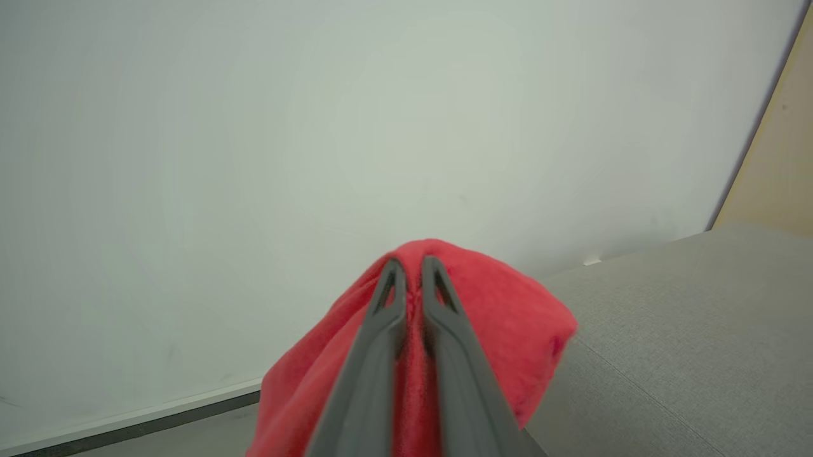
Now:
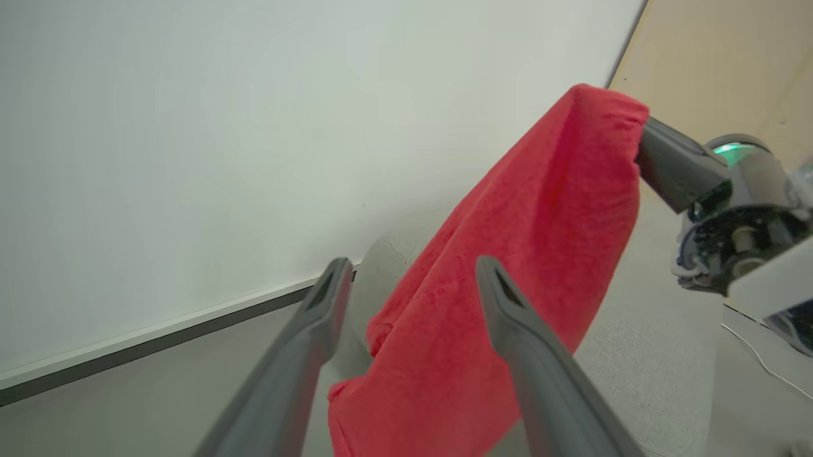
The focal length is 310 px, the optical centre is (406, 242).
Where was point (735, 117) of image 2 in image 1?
out of view
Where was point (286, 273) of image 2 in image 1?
hidden
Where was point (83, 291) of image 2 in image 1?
[291, 322]
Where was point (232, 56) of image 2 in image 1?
[406, 143]
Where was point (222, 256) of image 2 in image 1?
hidden
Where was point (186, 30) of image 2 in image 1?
[378, 130]
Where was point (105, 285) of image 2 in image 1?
[305, 319]
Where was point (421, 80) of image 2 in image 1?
[559, 136]
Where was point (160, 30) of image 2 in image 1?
[361, 132]
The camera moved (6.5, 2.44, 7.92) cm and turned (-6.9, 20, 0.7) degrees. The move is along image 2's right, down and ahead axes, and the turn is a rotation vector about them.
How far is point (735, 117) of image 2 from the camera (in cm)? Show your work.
Match in image 1: out of view, so can't triangulate
Estimated depth ~ 101.6 cm
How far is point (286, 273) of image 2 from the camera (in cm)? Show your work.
Match in image 1: hidden, so can't triangulate
Estimated depth ~ 76.1 cm
